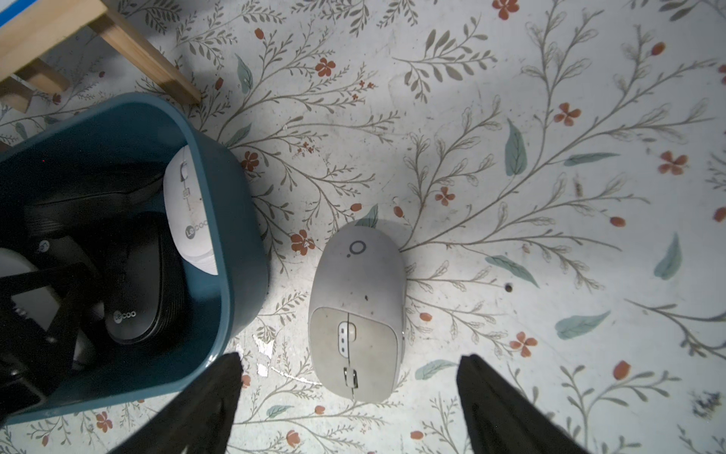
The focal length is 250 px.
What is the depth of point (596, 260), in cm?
15.9
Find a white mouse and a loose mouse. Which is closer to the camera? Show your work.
White mouse: pixel (189, 204), depth ≈ 18.1 cm
Loose mouse: pixel (357, 310), depth ≈ 15.0 cm
Compare the depths: 15.0 < 18.1
Answer: loose mouse
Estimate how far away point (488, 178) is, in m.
0.172
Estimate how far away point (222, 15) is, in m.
0.214
